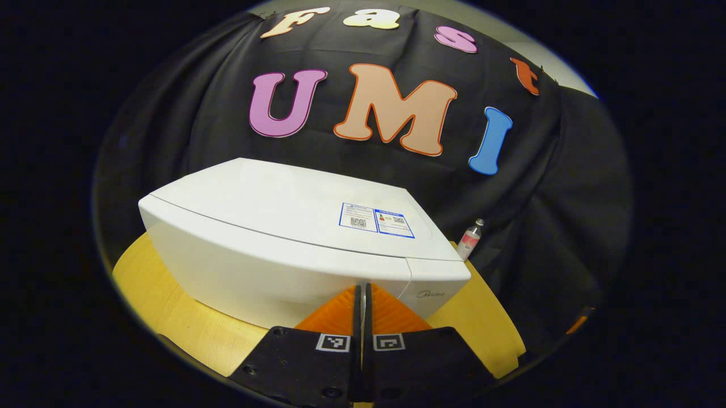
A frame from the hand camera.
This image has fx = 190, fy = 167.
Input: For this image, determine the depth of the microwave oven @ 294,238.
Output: The microwave oven @ 294,238 sits about 13.5cm away.
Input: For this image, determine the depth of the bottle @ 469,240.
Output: The bottle @ 469,240 sits about 48.6cm away.
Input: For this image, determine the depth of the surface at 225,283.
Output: The surface at 225,283 sits about 12.5cm away.
